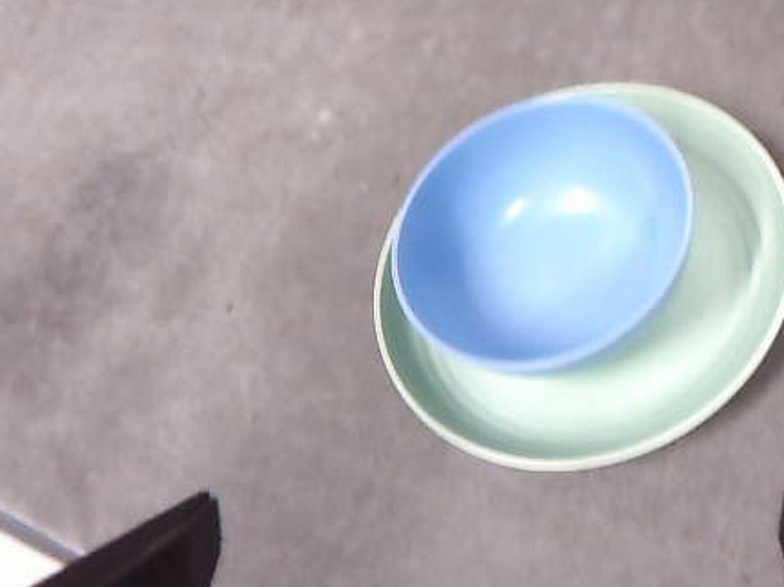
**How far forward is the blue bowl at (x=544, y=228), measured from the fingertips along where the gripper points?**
301 millimeters

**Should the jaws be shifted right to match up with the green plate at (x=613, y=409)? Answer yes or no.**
yes

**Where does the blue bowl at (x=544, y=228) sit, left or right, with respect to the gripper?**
right

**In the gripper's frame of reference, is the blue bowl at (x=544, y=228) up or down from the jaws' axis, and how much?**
34 millimeters down

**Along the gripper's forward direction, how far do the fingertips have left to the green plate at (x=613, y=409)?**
221 millimeters

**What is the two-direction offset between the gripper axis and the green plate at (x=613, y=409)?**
50 millimeters right, then 97 millimeters down

